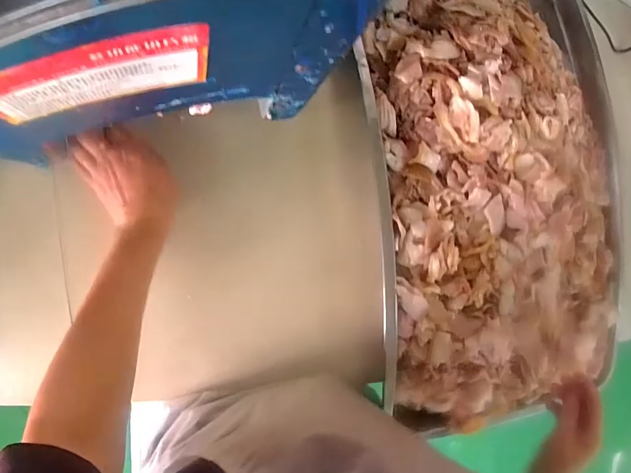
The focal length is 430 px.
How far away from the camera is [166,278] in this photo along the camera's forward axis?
43.0 centimetres

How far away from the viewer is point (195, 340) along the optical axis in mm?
435

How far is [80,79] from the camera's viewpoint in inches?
7.19

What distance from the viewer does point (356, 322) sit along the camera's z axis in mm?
464

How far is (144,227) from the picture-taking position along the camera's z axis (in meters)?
0.354

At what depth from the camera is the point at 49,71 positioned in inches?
6.22

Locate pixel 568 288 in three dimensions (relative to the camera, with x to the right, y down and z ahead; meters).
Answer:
(0.347, 0.048, 0.498)

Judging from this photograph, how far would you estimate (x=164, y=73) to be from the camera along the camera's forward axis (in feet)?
0.683

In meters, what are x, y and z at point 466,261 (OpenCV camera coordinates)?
(0.167, 0.020, 0.445)

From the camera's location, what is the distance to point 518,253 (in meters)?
0.456

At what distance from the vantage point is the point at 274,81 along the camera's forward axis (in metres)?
0.274

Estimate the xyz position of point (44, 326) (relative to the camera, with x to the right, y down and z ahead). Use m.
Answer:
(-0.303, 0.095, 0.401)
